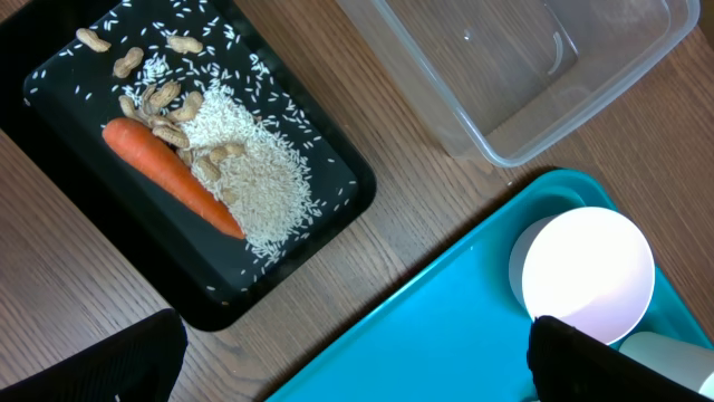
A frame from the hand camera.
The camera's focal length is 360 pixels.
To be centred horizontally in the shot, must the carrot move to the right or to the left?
Right
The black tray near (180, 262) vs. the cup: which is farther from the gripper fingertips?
The cup
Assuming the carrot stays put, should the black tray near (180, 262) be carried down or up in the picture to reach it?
Up
